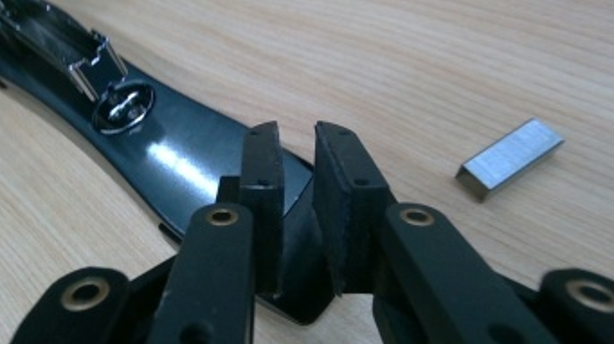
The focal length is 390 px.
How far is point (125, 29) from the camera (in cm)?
22.3
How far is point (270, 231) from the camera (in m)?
0.076
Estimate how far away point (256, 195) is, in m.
0.075
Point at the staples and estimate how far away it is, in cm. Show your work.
Location: (510, 157)
Opposite edges: (467, 185), (550, 129)
Size in pixels = sqrt((550 - 467)**2 + (185 - 129)**2) = 100 px
Physical size ~ 3.7 cm
Depth = focal length * physical size / size in pixels = 390 * 3.7 / 100 = 14.4 cm
